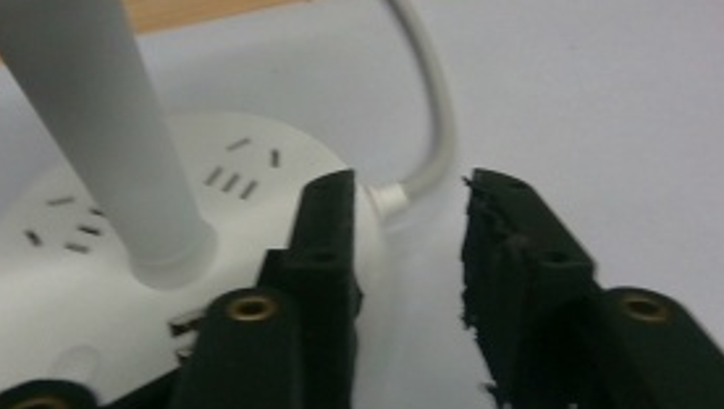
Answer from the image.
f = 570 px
Q: If I'm looking through this camera, how far away is the spot at (455, 331)? Round it.
A: Maybe 17 centimetres.
Q: If I'm looking through this camera, how far away is the spot at (329, 213)? Round it.
A: Maybe 9 centimetres.
Q: If I'm looking through this camera, how far away is the spot at (153, 279)? Round it.
A: Maybe 15 centimetres.
Q: If I'm looking through this camera, how far away is the spot at (664, 127)? Round it.
A: Maybe 22 centimetres.
Q: If I'm looking through this camera, how far away is the spot at (373, 276)? Round it.
A: Maybe 16 centimetres.
Q: If I'm looking through this camera, how far away is the spot at (329, 121)? Round it.
A: Maybe 22 centimetres.
Q: distance from camera to the spot at (636, 352)? Round it.
A: Estimated at 6 centimetres.
